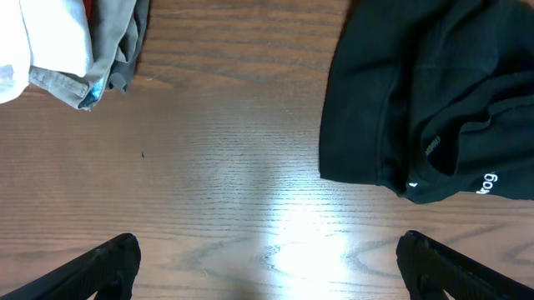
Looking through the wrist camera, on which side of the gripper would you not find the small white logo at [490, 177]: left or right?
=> left
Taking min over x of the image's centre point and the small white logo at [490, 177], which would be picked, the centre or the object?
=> the centre
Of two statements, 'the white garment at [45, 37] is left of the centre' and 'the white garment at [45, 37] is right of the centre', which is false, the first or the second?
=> the second
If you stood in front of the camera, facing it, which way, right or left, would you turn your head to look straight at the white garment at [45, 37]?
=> right
